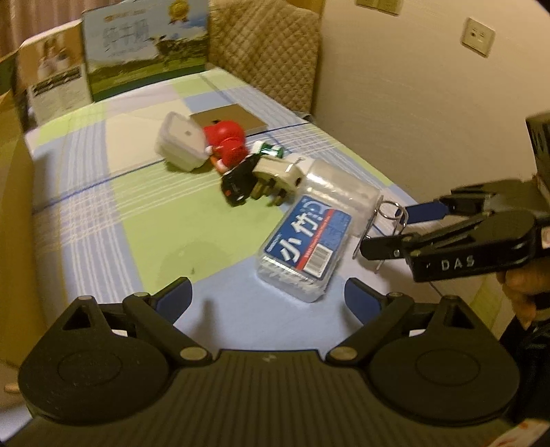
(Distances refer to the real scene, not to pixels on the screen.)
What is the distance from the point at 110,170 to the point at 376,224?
318 mm

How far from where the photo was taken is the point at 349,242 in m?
0.238

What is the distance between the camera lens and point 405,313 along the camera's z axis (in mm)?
76

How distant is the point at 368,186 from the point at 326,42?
32.61 inches

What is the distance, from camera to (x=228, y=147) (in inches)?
10.66

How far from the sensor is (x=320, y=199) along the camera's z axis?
0.776 feet

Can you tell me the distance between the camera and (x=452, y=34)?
42.1 centimetres

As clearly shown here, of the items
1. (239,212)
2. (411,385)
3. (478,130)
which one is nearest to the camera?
(411,385)

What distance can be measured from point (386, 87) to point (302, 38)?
31.6 centimetres

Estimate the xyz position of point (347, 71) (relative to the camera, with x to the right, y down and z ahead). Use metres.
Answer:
(0.275, -0.516, 0.775)

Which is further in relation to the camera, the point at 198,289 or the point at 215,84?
the point at 215,84

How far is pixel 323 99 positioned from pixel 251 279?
0.908m

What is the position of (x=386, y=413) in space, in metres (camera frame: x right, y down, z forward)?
(0.024, 0.040, 0.037)

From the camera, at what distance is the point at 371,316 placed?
4.15 inches

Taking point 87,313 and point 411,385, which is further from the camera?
point 87,313

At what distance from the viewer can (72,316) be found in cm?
6.7

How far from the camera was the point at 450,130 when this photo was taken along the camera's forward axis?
57.7 centimetres
